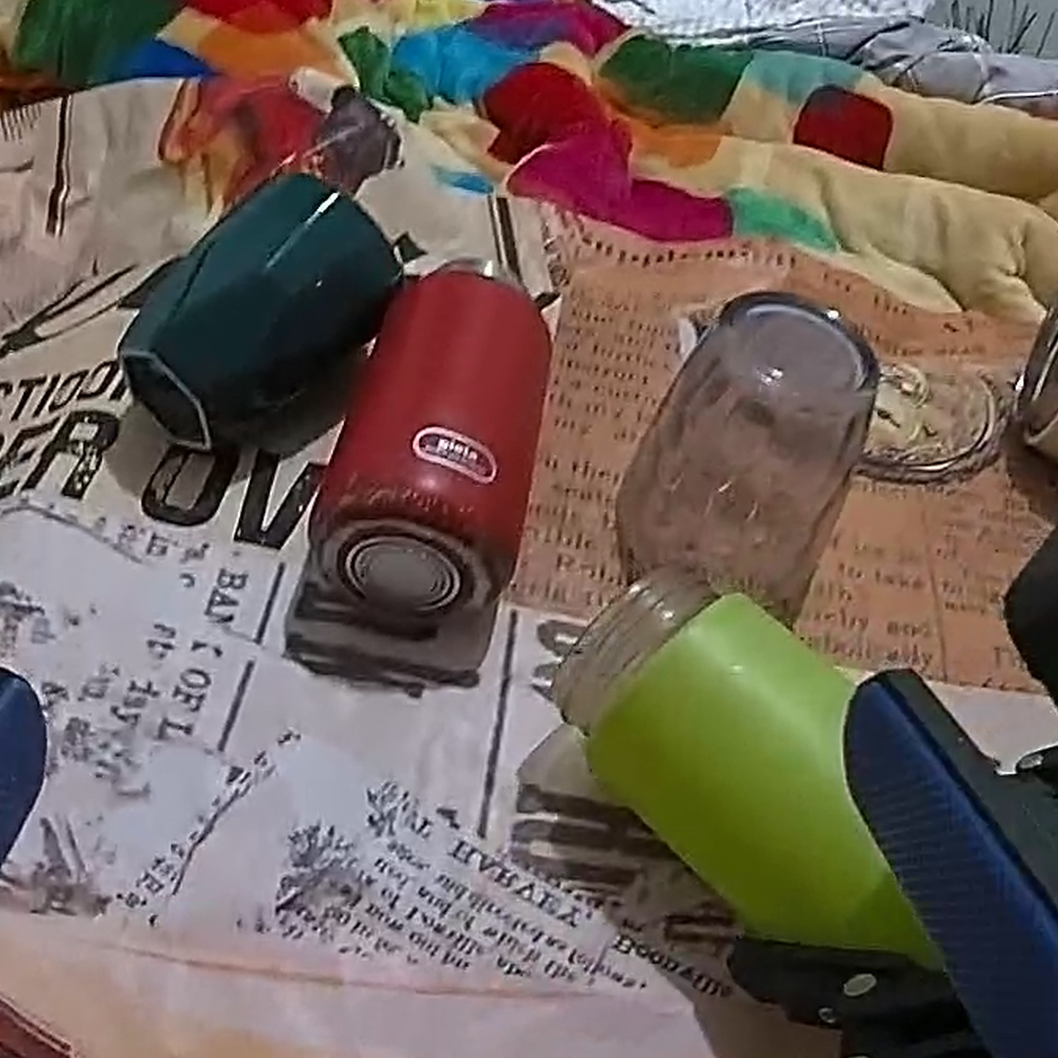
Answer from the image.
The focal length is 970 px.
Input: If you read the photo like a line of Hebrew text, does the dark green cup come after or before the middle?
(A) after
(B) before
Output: (A) after
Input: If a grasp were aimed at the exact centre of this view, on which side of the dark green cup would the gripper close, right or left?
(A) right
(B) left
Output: (A) right
